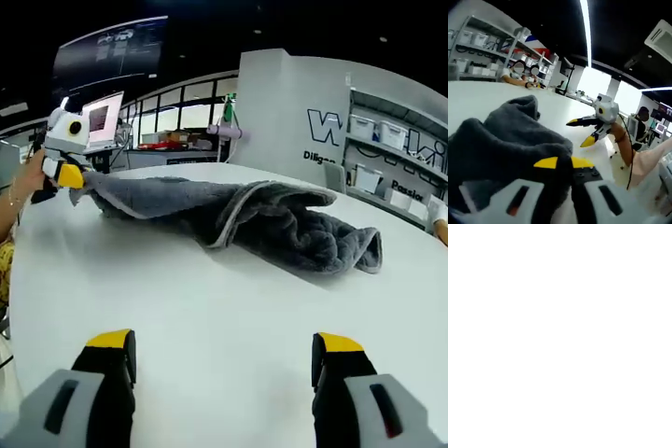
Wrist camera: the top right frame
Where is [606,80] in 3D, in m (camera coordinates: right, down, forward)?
(2.955, -2.026, 5.503)

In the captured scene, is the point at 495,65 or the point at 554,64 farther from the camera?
the point at 554,64

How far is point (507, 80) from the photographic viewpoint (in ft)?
3.79

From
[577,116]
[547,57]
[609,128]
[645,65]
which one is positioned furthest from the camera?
[547,57]

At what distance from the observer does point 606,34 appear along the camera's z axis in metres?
2.15

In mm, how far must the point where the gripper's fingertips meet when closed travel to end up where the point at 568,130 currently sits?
280

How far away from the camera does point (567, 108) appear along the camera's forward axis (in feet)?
2.71

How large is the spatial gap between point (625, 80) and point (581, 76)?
116.64 inches

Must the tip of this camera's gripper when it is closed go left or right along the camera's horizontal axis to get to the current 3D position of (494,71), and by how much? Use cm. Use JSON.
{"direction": "left", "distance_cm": 156.8}

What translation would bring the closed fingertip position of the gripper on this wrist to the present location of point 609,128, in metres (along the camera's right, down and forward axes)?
(0.168, 0.007, 0.192)

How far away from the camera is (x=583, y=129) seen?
0.48m

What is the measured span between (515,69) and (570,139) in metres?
1.57

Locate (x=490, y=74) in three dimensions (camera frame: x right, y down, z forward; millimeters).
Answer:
(-1606, -840, 1689)

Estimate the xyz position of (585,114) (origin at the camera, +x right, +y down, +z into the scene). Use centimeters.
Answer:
(22.8, 1.9, 86.0)

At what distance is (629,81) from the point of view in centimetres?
491.0

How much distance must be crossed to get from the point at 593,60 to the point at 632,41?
3.26m

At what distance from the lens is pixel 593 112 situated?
114.6 centimetres

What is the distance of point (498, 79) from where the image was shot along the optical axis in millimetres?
1222

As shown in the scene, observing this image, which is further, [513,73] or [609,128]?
[513,73]

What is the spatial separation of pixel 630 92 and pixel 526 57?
6243mm

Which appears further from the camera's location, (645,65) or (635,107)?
(635,107)

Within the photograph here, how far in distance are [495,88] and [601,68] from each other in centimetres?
621.0

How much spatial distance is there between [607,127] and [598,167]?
6.02 inches

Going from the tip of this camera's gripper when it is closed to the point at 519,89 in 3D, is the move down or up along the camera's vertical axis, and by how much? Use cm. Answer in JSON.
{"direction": "up", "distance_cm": 27.9}

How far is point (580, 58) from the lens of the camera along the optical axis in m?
5.21

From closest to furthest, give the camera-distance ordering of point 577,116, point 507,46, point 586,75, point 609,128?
point 609,128 → point 577,116 → point 507,46 → point 586,75

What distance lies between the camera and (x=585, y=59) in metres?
4.92
